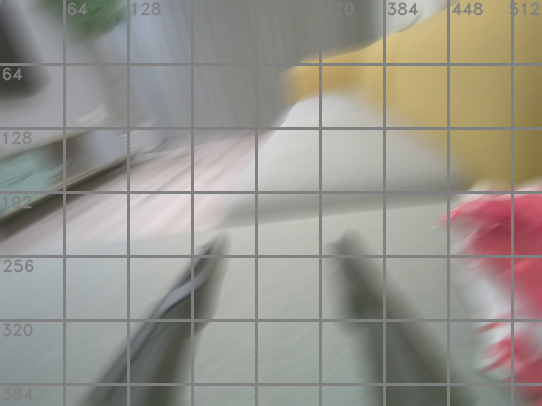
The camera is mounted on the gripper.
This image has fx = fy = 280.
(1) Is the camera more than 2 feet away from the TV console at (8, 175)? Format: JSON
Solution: {"estimate": true}
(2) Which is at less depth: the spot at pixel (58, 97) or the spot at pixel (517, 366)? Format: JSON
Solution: {"estimate": "spot at pixel (517, 366)"}
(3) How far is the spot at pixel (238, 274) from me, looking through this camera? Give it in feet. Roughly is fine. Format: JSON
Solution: {"estimate_ft": 1}
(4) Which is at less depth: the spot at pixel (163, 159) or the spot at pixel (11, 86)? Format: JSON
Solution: {"estimate": "spot at pixel (11, 86)"}
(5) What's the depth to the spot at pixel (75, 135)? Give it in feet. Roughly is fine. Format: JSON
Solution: {"estimate_ft": 8}
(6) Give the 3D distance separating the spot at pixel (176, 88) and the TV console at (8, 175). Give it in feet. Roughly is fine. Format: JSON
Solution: {"estimate_ft": 8}
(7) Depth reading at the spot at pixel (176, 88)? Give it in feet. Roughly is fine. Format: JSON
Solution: {"estimate_ft": 12}
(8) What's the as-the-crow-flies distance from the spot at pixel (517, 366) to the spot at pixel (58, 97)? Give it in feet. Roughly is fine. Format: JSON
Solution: {"estimate_ft": 11}
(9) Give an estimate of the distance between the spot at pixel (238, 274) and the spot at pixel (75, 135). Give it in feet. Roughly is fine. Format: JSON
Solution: {"estimate_ft": 9}
